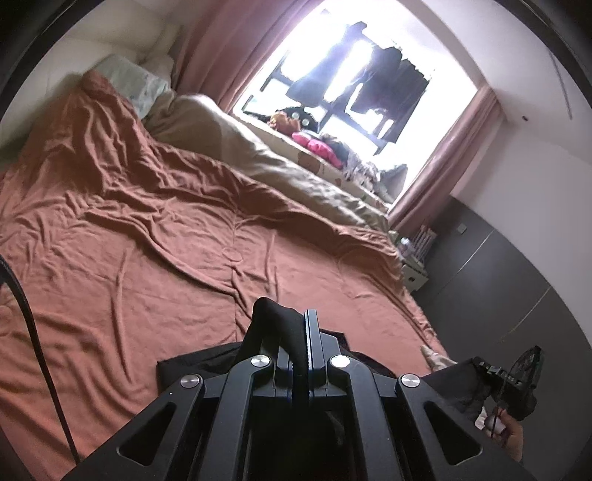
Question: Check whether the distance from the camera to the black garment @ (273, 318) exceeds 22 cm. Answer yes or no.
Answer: no

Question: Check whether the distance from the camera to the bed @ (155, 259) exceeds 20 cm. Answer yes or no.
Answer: yes

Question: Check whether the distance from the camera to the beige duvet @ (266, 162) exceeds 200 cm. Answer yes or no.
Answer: no

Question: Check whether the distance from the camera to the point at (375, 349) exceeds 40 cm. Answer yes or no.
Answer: yes

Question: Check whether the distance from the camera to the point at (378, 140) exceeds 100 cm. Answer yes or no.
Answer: yes

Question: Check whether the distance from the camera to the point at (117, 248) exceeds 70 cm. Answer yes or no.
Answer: no

